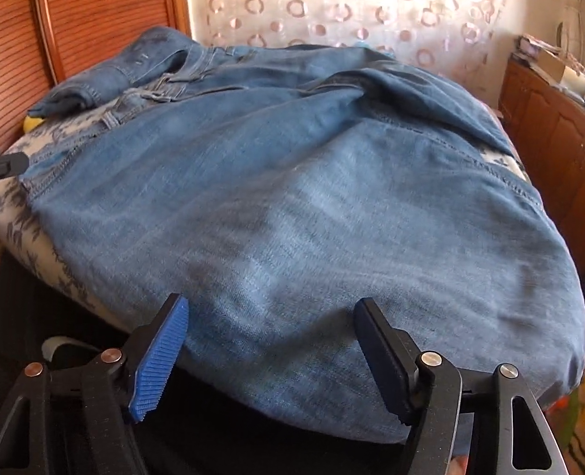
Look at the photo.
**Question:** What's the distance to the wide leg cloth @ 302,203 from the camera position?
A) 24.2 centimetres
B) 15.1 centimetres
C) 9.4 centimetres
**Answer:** B

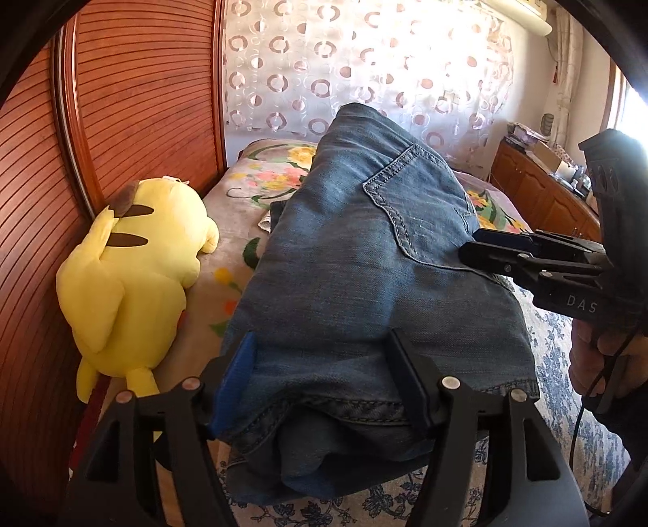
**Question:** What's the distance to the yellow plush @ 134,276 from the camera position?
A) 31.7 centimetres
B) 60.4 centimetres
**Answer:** A

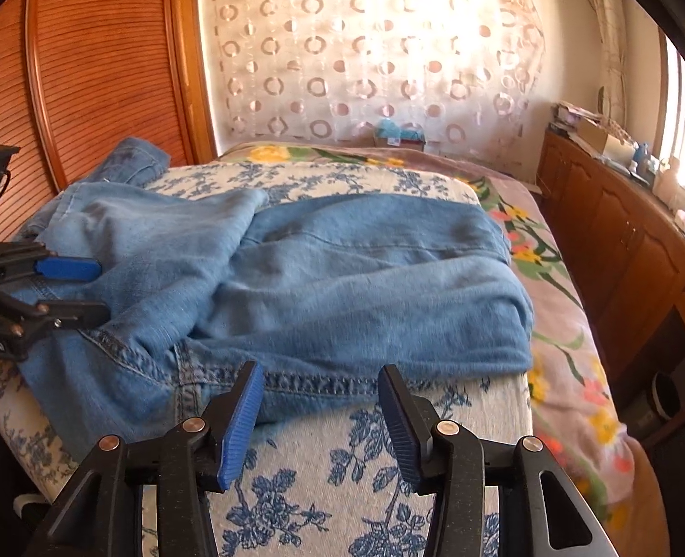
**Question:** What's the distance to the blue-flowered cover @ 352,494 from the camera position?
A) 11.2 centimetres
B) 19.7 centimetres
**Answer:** A

